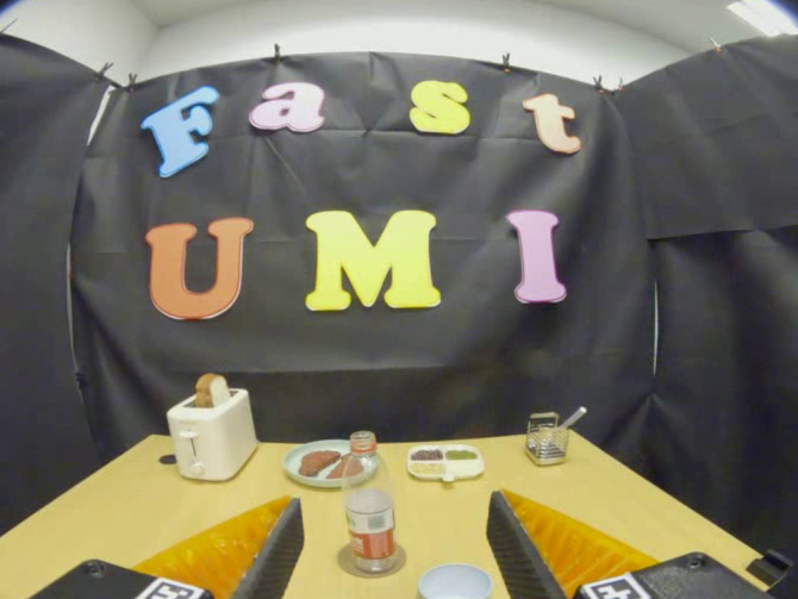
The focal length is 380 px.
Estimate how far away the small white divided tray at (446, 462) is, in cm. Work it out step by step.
Actual span ≈ 17.0 cm
Edges: (406, 465), (484, 462)
Span in the image = sqrt((484 - 406)^2 + (465 - 462)^2) = 78 px
Depth = focal length * actual span / span in the image = 380 * 17.0 / 78 = 82.8 cm
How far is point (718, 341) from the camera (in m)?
0.77
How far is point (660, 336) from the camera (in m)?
1.00
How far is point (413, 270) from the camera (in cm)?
99.7
